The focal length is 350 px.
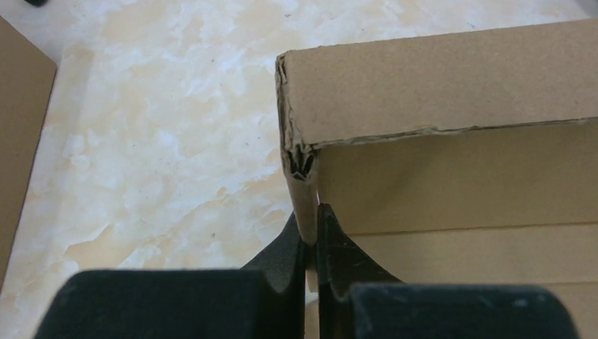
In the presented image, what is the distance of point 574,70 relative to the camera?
7.6 centimetres

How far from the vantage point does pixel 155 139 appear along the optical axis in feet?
0.760

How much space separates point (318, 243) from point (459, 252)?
112 millimetres

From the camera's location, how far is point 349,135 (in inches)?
3.04

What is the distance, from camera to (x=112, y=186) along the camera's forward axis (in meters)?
0.223

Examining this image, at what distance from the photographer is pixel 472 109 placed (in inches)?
2.97

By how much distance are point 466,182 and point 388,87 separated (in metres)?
0.091

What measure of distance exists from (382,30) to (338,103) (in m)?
0.186

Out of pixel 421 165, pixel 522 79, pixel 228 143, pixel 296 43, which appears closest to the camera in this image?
pixel 522 79

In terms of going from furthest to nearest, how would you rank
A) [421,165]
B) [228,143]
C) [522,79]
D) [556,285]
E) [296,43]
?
[296,43] > [228,143] > [556,285] > [421,165] > [522,79]

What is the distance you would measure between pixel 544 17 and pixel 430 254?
7.24 inches

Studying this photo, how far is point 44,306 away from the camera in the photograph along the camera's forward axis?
20.2 centimetres

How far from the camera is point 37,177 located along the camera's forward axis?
23.3 cm

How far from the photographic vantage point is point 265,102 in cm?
23.1

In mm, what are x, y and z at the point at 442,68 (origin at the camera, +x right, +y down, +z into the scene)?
(34, -24, 80)

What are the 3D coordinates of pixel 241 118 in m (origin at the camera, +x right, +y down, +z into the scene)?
(-0.037, -0.033, 0.229)

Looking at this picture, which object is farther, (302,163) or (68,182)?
(68,182)

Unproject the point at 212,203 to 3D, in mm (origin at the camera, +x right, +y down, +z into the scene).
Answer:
(-51, 20, 211)

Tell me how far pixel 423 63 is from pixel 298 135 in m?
0.035

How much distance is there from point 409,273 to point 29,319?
0.689ft

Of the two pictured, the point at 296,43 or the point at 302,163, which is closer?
the point at 302,163

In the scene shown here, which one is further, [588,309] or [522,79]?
[588,309]

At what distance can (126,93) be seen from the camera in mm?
248
